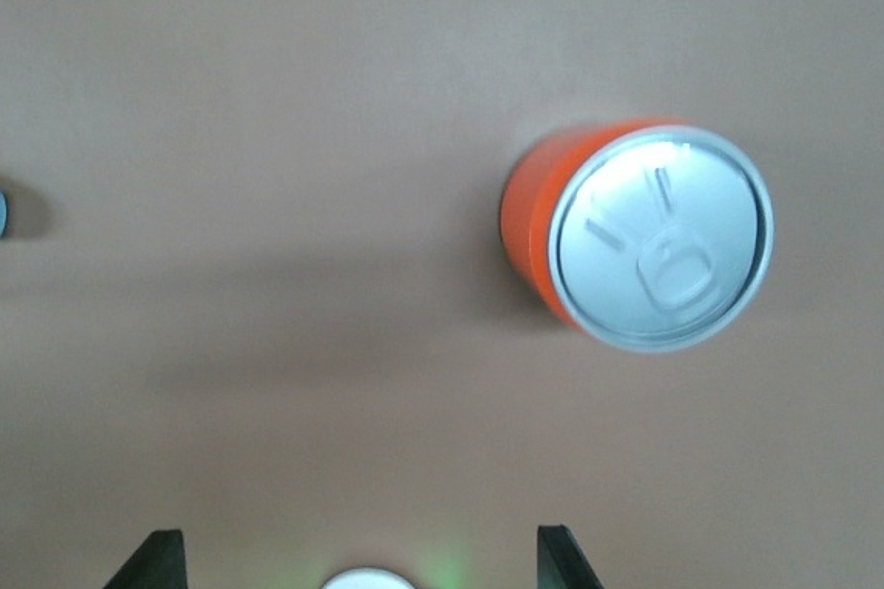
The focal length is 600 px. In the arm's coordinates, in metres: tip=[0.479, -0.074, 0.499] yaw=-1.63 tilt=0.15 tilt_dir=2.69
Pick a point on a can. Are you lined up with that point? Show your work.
Can: at (639, 222)
Where the gripper would land: (414, 255)
Gap right in the image ≈ 0.170 m
Gap up in the image ≈ 0.056 m
Image right, in the arm's axes = (cos(yaw), sin(yaw)) = (cos(-1.63), sin(-1.63)) = (-0.059, -0.998)
Image up, in the arm's axes = (-sin(yaw), cos(yaw)) = (0.998, -0.059)
Move = gap right * image right + gap up * image up = 0.170 * (-0.059, -0.998) + 0.056 * (0.998, -0.059) = (0.046, -0.173) m
Target = tip + move = (0.479, -0.074) + (0.046, -0.173) = (0.525, -0.247) m
Distance to move = sqrt(0.046^2 + (-0.173)^2) = 0.179 m
Lined up (within 0.02 m)? 0.179 >= 0.02, so no
